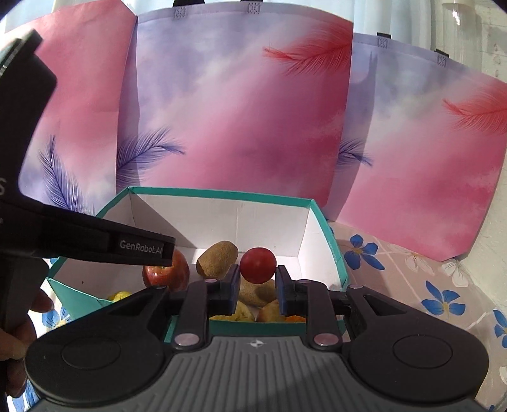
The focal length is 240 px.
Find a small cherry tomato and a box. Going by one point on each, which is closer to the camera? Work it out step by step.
Small cherry tomato: at (257, 263), depth ≈ 12.6 cm
Box: at (291, 226), depth ≈ 35.3 cm
Compare the depths: 12.6 < 35.3
Closer to the camera: small cherry tomato
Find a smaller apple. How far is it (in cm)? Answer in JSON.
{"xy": [175, 276], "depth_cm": 27.3}
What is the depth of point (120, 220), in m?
0.312
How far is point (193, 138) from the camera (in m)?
0.354
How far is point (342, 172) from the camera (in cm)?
44.5
